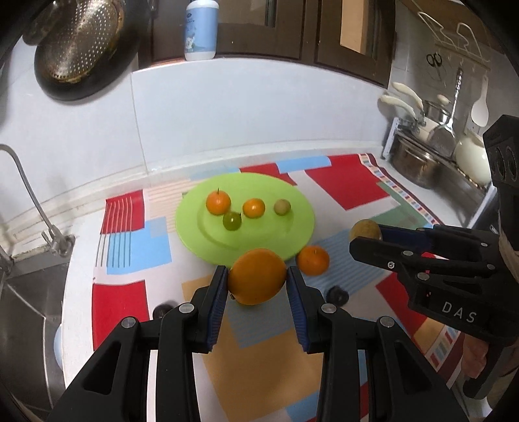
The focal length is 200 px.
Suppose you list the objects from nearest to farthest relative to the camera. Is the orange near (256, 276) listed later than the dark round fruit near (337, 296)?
No
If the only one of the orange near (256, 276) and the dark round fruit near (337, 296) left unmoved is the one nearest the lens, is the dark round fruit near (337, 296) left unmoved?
No
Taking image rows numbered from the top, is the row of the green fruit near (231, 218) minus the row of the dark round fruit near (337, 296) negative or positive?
Negative
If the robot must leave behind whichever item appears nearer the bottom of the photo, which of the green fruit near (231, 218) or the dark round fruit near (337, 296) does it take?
The green fruit
